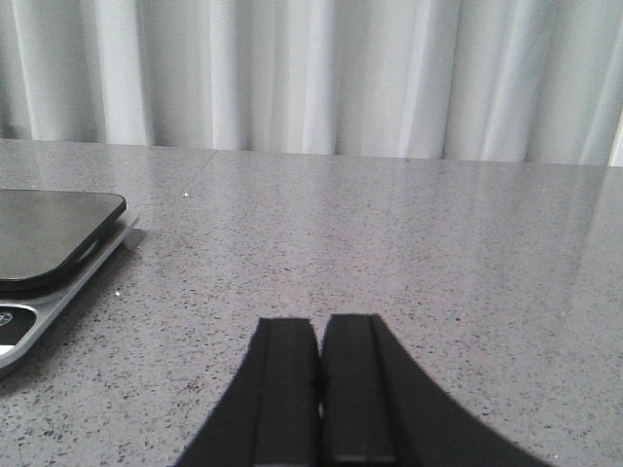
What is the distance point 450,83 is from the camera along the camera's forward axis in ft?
2.176

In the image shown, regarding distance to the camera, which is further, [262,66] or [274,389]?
[262,66]

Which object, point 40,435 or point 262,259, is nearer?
point 40,435

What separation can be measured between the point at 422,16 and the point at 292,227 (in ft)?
1.184

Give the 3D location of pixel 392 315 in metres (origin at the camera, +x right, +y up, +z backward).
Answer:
(0.054, -0.060, -0.308)

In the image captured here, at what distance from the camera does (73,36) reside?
0.658m

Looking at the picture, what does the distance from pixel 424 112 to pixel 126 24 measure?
1.355 feet

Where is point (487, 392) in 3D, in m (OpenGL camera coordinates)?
(0.091, -0.087, -0.246)

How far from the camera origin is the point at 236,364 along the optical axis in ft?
0.844

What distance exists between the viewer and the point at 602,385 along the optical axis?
25.4cm

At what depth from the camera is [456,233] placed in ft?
1.439

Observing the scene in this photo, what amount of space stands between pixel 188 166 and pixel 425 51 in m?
0.343

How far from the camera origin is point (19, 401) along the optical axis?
0.227 m

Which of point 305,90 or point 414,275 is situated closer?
point 414,275

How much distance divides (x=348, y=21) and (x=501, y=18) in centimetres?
19.7

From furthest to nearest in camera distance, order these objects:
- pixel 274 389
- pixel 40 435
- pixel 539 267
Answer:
pixel 539 267
pixel 40 435
pixel 274 389

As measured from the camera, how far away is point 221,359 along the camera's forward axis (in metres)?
0.260

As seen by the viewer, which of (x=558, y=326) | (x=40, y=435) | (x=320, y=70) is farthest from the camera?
(x=320, y=70)

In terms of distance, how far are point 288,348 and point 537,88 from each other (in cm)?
68.6

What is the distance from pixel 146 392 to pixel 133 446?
3.2cm

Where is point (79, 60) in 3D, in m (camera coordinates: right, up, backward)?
(-0.319, 0.225, -0.674)

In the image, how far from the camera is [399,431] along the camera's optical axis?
0.227 ft

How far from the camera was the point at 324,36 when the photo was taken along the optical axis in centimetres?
62.7
